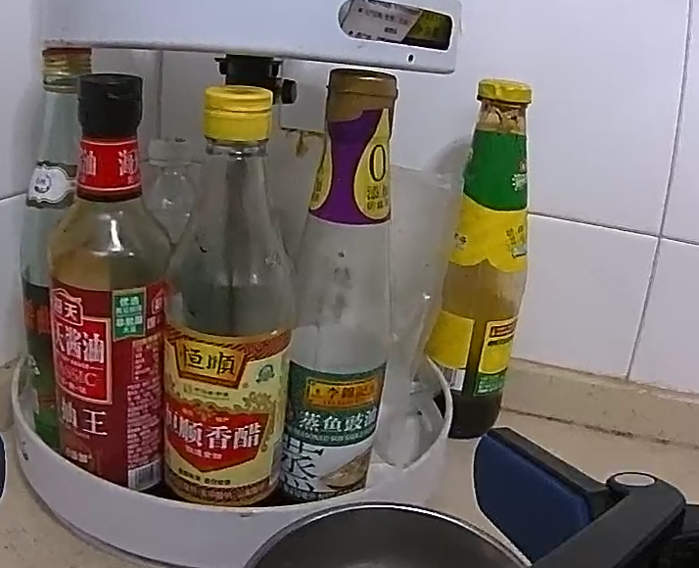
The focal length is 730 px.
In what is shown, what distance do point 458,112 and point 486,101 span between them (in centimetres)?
7.5

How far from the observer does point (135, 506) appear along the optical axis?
362 millimetres

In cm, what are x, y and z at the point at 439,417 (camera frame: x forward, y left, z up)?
(49.8, -6.3, -9.2)

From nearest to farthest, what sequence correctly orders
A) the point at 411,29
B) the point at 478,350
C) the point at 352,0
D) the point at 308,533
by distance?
the point at 308,533, the point at 352,0, the point at 411,29, the point at 478,350

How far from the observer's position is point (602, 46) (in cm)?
52.6

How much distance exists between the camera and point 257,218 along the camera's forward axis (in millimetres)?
339

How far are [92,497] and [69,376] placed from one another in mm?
71

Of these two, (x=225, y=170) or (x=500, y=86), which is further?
(x=500, y=86)

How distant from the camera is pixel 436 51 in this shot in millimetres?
366

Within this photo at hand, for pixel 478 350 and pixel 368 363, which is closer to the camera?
pixel 368 363

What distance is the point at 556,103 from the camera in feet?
1.806

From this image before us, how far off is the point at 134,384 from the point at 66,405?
4.3 cm

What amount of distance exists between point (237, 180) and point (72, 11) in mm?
123

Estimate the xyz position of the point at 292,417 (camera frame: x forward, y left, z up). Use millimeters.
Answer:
(399, 31, -74)

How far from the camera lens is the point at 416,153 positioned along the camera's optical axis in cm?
59.4

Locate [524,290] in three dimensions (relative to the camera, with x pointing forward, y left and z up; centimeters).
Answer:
(54.6, -13.3, -0.5)

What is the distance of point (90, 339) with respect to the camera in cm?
34.4

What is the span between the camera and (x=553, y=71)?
0.543m

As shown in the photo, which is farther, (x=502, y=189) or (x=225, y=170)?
(x=502, y=189)

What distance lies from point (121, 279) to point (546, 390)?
15.51 inches

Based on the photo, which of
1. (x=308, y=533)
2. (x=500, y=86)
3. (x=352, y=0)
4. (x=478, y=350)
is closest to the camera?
(x=308, y=533)

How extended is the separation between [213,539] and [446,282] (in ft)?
0.850

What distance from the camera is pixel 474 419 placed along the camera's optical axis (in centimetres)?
56.1
